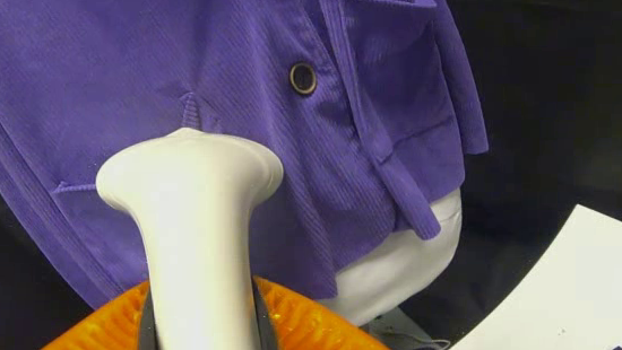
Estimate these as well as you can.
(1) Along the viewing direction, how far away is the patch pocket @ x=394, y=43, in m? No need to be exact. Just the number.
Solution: 0.25
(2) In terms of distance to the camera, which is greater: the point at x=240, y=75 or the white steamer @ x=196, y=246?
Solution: point at x=240, y=75
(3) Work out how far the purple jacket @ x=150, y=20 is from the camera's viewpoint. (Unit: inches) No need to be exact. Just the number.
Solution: 8
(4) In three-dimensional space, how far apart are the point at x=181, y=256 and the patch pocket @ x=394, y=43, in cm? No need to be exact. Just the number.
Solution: 22
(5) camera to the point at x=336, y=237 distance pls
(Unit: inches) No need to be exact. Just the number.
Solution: 12
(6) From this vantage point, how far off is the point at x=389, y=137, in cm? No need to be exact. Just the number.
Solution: 29
